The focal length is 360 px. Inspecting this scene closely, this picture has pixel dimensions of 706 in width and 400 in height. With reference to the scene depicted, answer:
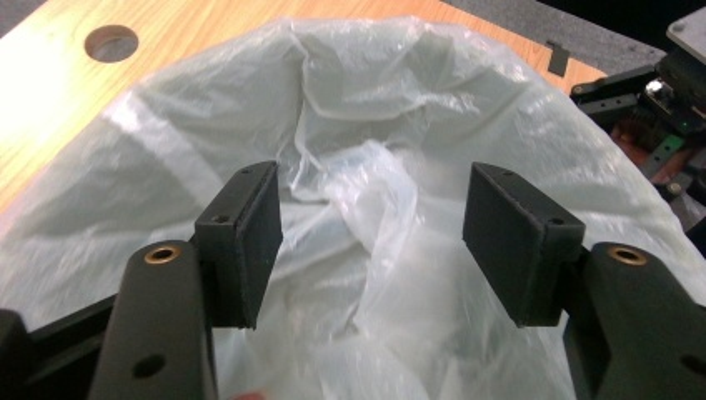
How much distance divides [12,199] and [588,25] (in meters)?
1.77

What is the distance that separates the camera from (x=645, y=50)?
1390 mm

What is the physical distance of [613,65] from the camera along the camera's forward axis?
4.403ft

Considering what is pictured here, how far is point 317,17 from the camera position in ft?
1.32

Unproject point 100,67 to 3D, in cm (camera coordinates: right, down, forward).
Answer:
(-24.4, -12.8, 34.6)

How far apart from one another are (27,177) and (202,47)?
0.19 metres

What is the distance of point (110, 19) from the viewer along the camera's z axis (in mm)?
370

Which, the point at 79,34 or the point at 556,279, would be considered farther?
the point at 79,34

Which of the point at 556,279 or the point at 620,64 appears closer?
the point at 556,279

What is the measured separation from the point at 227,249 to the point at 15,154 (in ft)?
1.14

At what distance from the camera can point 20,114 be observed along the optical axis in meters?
0.32

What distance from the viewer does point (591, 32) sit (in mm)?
1392

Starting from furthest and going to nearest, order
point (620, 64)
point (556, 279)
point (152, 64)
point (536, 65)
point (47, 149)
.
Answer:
point (620, 64) > point (536, 65) > point (152, 64) > point (47, 149) > point (556, 279)

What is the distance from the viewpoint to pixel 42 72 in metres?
0.34

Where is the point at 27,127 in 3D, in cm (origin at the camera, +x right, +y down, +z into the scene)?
(-28.4, -6.3, 31.3)

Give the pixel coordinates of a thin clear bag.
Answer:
(375, 192)

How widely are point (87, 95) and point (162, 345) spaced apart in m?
0.37

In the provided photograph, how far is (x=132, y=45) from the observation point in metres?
0.36
